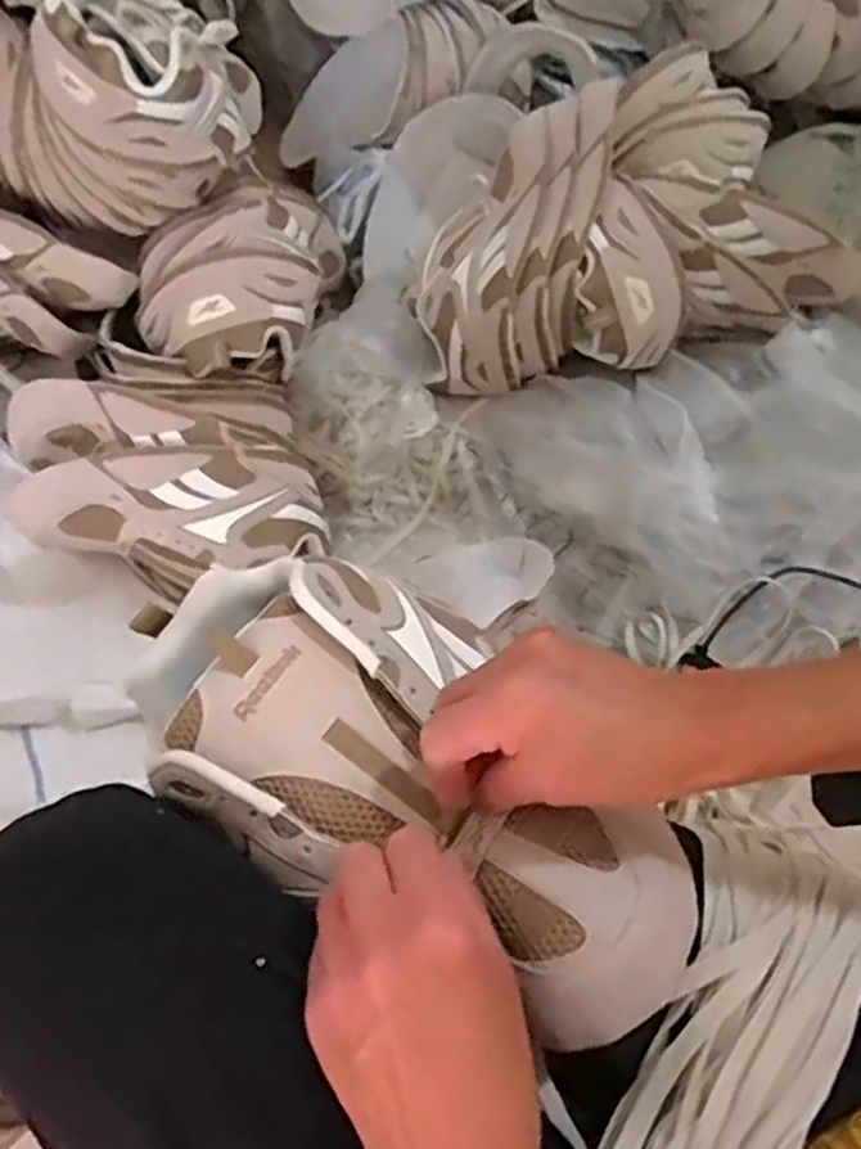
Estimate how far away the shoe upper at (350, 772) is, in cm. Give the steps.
Endpoints: (157, 640), (688, 964)
Actual size ≈ 27.2 cm
Size in pixels = √((688 - 157)² + (964 - 640)²) = 622 px
Focal length ≈ 820 px
Depth = focal length · actual size / size in pixels = 820 · 27.2 / 622 = 35.9 cm
